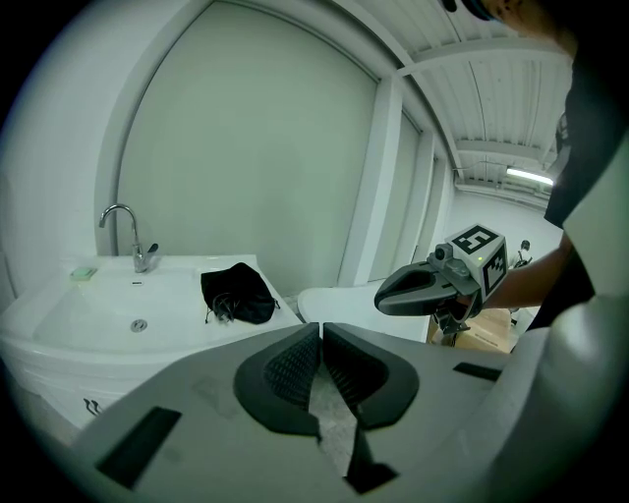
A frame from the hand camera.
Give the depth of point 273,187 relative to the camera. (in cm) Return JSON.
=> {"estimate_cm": 78.1}
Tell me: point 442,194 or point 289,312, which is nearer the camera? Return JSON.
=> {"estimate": "point 289,312"}
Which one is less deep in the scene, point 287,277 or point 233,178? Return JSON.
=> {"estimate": "point 233,178"}
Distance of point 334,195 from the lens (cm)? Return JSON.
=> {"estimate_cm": 103.8}
